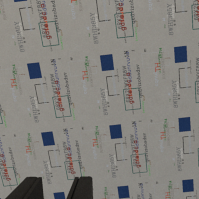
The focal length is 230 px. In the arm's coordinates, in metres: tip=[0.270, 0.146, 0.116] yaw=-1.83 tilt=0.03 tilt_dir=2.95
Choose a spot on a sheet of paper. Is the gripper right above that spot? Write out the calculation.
Sheet of paper: at (116, 97)
Where the gripper would land: (97, 109)
Offset right in the image ≈ 0.015 m
Offset up in the image ≈ 0.009 m
Image right, in the arm's axes = (cos(yaw), sin(yaw)) = (cos(-1.83), sin(-1.83)) = (-0.256, -0.967)
Image up, in the arm's axes = (-sin(yaw), cos(yaw)) = (0.967, -0.256)
Move = offset right · image right + offset up · image up = 0.015 · (-0.256, -0.967) + 0.009 · (0.967, -0.256) = (0.005, -0.017) m
New position = tip + move = (0.270, 0.146) + (0.005, -0.017) = (0.275, 0.129) m
Length of the move = √(0.005² + (-0.017)²) = 0.018 m
Lined up (within 0.02 m)? 0.018 < 0.02, so yes
